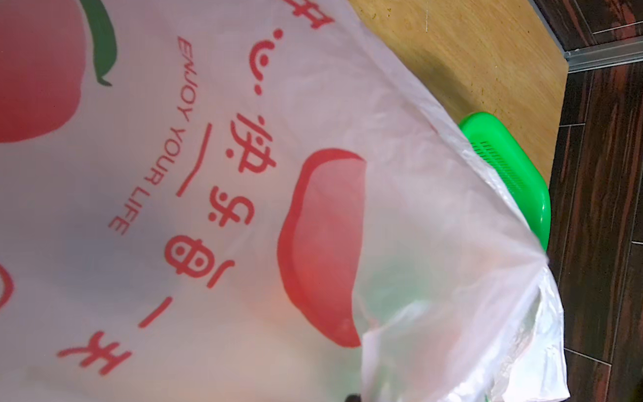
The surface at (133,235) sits 189 mm from the camera.
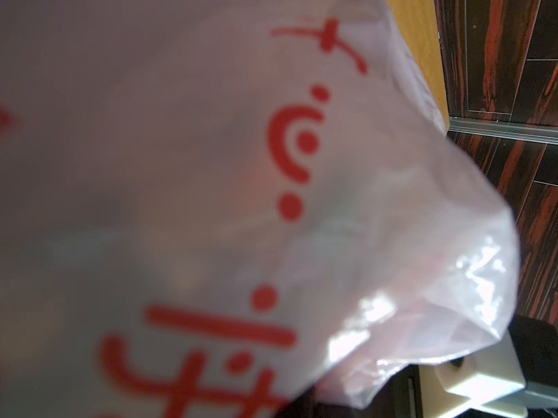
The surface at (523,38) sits 398 mm from the camera.
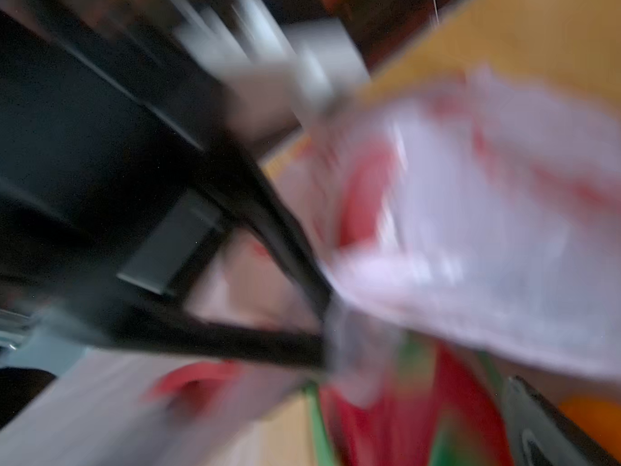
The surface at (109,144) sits 71 mm from the camera.
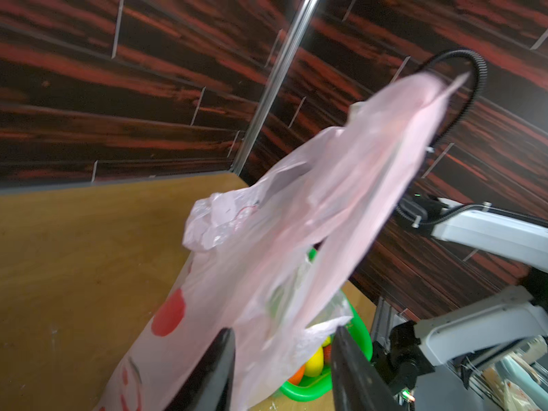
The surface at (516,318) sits 344 mm from the camera.
